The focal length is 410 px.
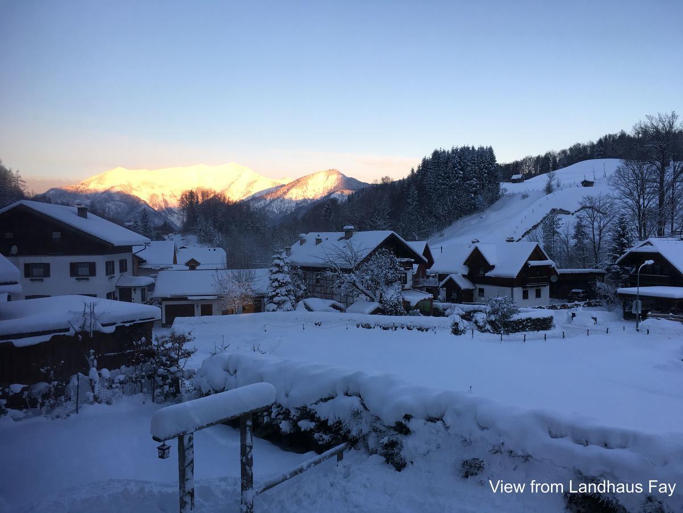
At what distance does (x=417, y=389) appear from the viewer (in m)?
5.73

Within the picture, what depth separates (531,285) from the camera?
3634 centimetres

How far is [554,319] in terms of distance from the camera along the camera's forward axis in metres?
29.0

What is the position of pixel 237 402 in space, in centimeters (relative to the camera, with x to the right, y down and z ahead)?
(-105, 148, 416)

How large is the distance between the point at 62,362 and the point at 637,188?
46.6 m

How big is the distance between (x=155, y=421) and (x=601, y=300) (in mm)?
39540

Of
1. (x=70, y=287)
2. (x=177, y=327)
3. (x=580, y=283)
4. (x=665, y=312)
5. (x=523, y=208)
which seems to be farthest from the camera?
(x=523, y=208)

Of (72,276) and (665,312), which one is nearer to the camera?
(72,276)

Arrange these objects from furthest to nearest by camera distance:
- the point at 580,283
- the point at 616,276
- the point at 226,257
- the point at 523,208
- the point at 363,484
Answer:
the point at 523,208 → the point at 226,257 → the point at 580,283 → the point at 616,276 → the point at 363,484

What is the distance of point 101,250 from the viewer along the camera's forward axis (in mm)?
23438

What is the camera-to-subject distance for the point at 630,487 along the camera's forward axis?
13.3 ft

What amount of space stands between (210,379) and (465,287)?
33869 mm

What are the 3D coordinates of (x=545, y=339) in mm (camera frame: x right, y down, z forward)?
(11337, 4601, 22812)

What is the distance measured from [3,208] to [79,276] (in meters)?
17.9

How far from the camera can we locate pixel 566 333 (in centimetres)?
2497

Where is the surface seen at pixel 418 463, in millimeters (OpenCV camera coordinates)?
(977, 2632, 5238)

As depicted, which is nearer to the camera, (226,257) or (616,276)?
(616,276)

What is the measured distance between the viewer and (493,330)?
24938 mm

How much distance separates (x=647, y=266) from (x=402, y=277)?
18457mm

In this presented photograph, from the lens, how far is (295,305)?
30609mm

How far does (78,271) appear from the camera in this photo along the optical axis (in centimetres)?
2286

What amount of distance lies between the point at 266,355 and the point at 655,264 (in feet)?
110

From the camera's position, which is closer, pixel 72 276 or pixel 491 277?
pixel 72 276
